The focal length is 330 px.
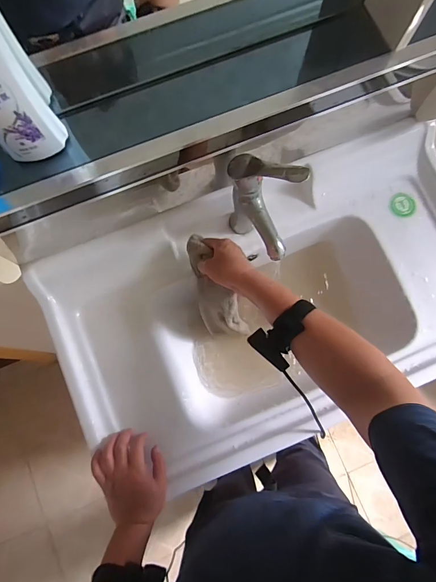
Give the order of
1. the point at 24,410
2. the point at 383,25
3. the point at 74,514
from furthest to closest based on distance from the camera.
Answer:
the point at 24,410 → the point at 74,514 → the point at 383,25

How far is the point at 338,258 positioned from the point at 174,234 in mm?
346

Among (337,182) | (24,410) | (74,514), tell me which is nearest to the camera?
(337,182)

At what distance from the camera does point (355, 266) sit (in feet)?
2.252

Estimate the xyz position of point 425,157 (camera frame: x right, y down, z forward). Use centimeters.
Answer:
(40.8, -25.5, 67.0)

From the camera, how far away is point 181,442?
563mm

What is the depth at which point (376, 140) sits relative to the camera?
0.637 metres

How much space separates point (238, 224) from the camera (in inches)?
25.43

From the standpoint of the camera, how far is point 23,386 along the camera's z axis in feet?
4.537

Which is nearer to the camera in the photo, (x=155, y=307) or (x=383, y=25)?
(x=383, y=25)

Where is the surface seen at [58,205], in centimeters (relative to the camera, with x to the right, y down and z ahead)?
(-16.3, -8.5, 34.8)

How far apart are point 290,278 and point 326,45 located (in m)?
0.391

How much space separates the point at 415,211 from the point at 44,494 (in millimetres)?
1603

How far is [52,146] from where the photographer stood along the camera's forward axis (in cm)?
32.1

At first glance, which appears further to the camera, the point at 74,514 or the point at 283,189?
the point at 74,514

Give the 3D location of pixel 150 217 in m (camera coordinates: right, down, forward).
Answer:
(-0.121, -0.126, 0.608)

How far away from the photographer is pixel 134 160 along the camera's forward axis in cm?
34.8

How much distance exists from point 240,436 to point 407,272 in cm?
44.8

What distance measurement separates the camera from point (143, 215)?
604mm

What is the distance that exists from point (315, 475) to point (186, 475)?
12.50 inches

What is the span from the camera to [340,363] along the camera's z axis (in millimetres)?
402

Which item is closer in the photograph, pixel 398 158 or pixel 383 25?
pixel 383 25

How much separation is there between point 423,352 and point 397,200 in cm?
30.4
